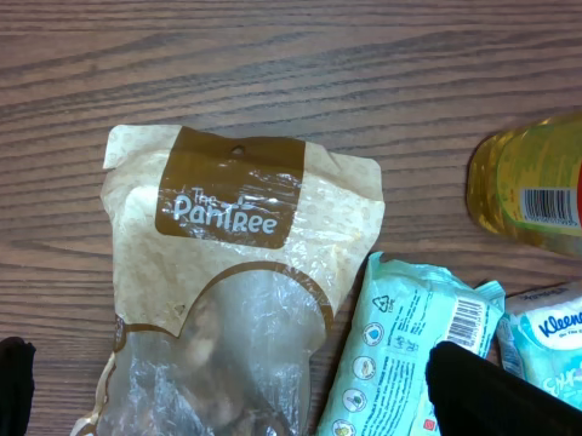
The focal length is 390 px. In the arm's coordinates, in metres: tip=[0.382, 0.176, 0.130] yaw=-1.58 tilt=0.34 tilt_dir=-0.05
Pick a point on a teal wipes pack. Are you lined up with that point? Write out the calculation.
Teal wipes pack: at (420, 309)
Where the gripper would land: (238, 263)
Error right in the picture ~ 0.098 m
Error up in the picture ~ -0.025 m
Picture right, in the arm's axes = (cos(yaw), sin(yaw)) = (cos(-1.58), sin(-1.58)) = (-0.009, -1.000)
Picture up, in the arm's axes = (-sin(yaw), cos(yaw)) = (1.000, -0.009)
Move = error right * picture right + error up * picture up = 0.098 * (-0.009, -1.000) + (-0.025) * (1.000, -0.009) = (-0.026, -0.098) m
Target = tip + move = (0.382, 0.176) + (-0.026, -0.098) = (0.356, 0.078) m
Length of the move = sqrt((-0.026)**2 + (-0.098)**2) = 0.101 m
Lined up (within 0.02 m)? 0.101 >= 0.02, so no
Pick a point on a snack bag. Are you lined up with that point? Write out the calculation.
Snack bag: at (247, 216)
Where the gripper would land: (238, 263)
Error right in the picture ~ 0.005 m
Error up in the picture ~ 0.026 m
Picture right, in the arm's axes = (cos(yaw), sin(yaw)) = (cos(-1.58), sin(-1.58)) = (-0.009, -1.000)
Picture up, in the arm's axes = (-sin(yaw), cos(yaw)) = (1.000, -0.009)
Move = error right * picture right + error up * picture up = 0.005 * (-0.009, -1.000) + 0.026 * (1.000, -0.009) = (0.026, -0.005) m
Target = tip + move = (0.382, 0.176) + (0.026, -0.005) = (0.408, 0.171) m
Length of the move = sqrt(0.026**2 + (-0.005)**2) = 0.026 m
Lined up (within 0.02 m)? 0.026 >= 0.02, so no
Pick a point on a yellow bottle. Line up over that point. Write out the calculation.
Yellow bottle: at (549, 179)
Where the gripper would land: (238, 263)
Error right in the picture ~ 0.131 m
Error up in the picture ~ 0.044 m
Picture right, in the arm's axes = (cos(yaw), sin(yaw)) = (cos(-1.58), sin(-1.58)) = (-0.009, -1.000)
Picture up, in the arm's axes = (-sin(yaw), cos(yaw)) = (1.000, -0.009)
Move = error right * picture right + error up * picture up = 0.131 * (-0.009, -1.000) + 0.044 * (1.000, -0.009) = (0.043, -0.131) m
Target = tip + move = (0.382, 0.176) + (0.043, -0.131) = (0.425, 0.045) m
Length of the move = sqrt(0.043**2 + (-0.131)**2) = 0.138 m
Lined up before the move (within 0.02 m)? 0.138 >= 0.02, so no
